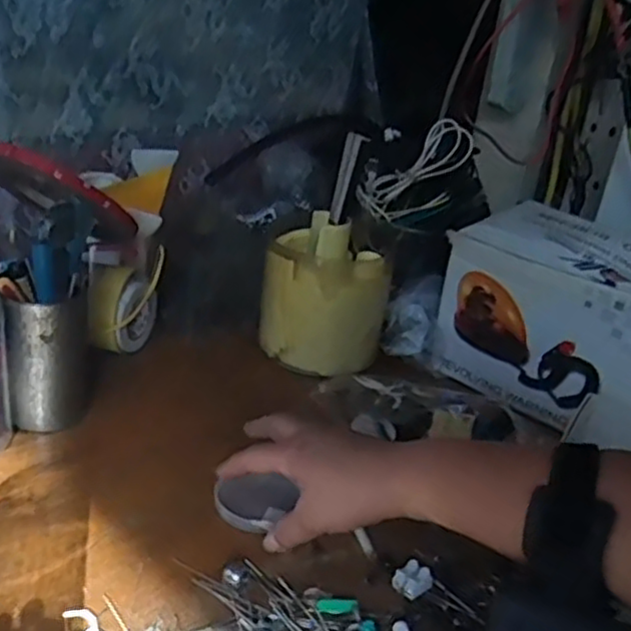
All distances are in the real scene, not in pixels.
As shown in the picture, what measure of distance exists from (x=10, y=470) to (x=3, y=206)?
0.256 meters

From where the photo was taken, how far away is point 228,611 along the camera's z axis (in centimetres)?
41.6

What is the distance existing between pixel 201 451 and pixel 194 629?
174mm

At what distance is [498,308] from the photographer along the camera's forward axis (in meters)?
0.641

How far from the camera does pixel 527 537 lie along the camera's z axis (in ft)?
1.117

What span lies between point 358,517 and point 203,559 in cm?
12.2

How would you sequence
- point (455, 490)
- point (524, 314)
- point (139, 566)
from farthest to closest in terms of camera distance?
point (524, 314), point (139, 566), point (455, 490)

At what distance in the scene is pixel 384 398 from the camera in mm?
620

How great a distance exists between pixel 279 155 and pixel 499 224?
0.817 feet

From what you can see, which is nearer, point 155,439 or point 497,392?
point 155,439

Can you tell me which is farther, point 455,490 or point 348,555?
point 348,555

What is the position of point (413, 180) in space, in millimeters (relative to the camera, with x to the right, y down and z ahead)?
(94, -129, 699)

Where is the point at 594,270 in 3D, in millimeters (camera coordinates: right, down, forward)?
(241, -38, 627)

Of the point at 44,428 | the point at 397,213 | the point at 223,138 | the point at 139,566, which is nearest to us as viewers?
the point at 139,566

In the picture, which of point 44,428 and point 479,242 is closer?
point 44,428

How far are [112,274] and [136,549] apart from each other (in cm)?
26.5

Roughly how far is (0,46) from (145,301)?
24.4cm

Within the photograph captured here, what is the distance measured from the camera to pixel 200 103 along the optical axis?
2.522 ft

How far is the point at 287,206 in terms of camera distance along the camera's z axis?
2.588 feet

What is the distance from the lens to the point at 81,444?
1.800 feet

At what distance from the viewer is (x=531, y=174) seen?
0.786m

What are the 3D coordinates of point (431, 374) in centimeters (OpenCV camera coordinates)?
(11.3, 5.8, 70.3)

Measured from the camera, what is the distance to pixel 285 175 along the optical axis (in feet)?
2.615
